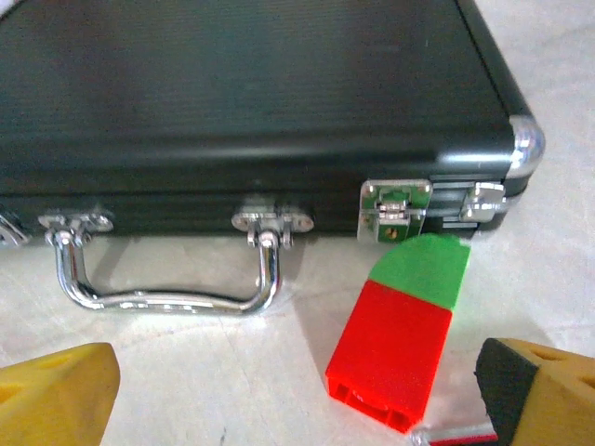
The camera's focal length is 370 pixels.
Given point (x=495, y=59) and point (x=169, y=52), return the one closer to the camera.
Point (x=495, y=59) is nearer the lens.
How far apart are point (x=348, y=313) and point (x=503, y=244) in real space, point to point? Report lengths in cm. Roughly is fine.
Roughly 8 cm.
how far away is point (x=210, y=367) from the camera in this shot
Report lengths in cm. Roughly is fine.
15 cm.
